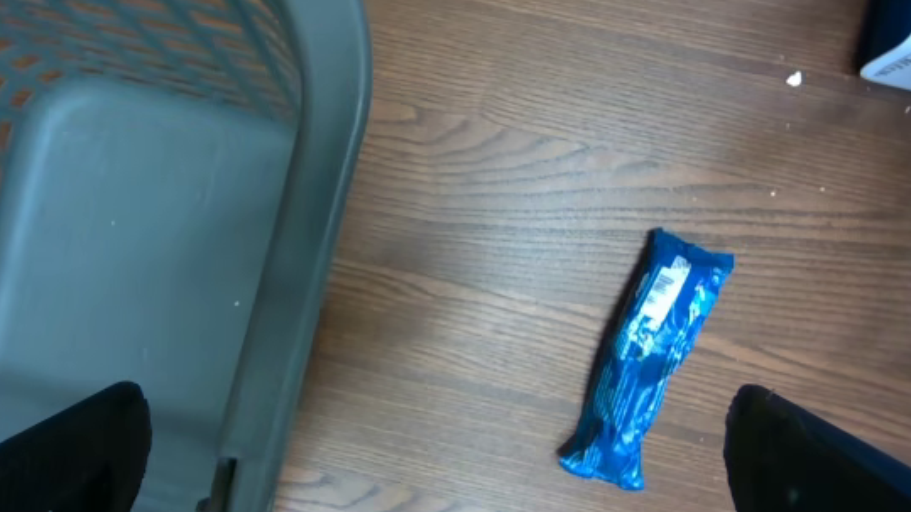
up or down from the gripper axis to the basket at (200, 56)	up
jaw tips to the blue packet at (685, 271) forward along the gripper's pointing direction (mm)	260
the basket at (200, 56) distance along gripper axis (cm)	24.0
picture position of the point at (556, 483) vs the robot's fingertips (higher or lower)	lower
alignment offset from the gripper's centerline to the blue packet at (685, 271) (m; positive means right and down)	[0.180, 0.129]
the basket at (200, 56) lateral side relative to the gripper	left
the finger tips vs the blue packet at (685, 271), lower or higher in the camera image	lower
